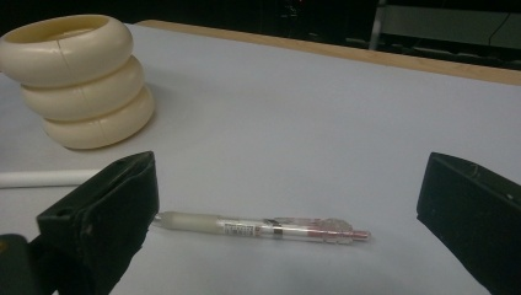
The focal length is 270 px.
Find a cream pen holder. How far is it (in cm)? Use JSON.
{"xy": [68, 58], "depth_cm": 19.7}
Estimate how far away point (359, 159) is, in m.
0.225
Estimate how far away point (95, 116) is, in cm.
23.0
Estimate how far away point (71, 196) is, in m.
0.061
